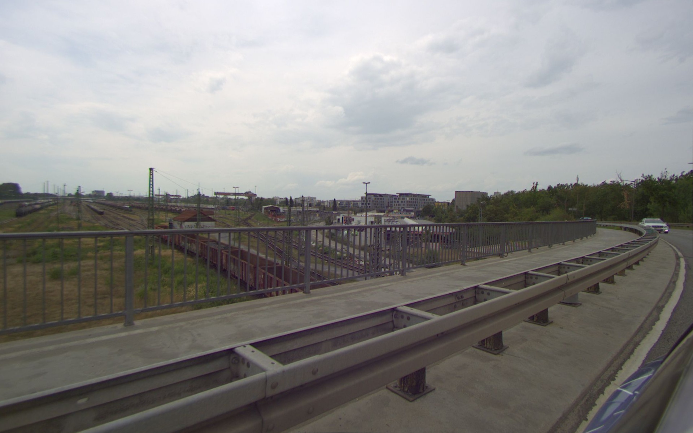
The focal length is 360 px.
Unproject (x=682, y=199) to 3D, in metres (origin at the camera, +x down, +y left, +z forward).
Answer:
(-1.83, -49.82, 52.40)

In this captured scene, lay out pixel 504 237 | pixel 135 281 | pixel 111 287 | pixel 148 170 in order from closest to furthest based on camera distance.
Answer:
pixel 504 237 → pixel 111 287 → pixel 135 281 → pixel 148 170

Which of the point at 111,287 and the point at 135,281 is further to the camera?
the point at 135,281

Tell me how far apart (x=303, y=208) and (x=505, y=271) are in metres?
62.1

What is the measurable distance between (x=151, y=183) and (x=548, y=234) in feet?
174

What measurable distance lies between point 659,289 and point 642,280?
67cm

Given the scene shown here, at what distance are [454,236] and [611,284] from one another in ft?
9.95

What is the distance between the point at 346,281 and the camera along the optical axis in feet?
153

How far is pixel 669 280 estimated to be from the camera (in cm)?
774

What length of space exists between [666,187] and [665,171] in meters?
2.60

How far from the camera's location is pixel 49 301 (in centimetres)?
3451

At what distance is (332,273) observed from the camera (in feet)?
169

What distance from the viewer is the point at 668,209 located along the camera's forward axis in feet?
205

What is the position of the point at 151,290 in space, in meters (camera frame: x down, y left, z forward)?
(8.01, 20.33, 38.24)

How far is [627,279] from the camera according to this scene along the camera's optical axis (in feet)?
24.7

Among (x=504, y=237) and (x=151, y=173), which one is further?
(x=151, y=173)

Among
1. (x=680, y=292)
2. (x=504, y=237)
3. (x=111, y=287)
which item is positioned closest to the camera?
(x=680, y=292)

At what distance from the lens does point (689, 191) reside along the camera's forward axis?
61.4 meters

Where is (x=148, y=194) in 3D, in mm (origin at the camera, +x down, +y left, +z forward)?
(-2465, 28224, 52253)

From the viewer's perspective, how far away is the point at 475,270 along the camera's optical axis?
771cm

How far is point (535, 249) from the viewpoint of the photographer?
36.7ft

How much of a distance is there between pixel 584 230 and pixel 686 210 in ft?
205

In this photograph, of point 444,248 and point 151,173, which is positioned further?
point 151,173
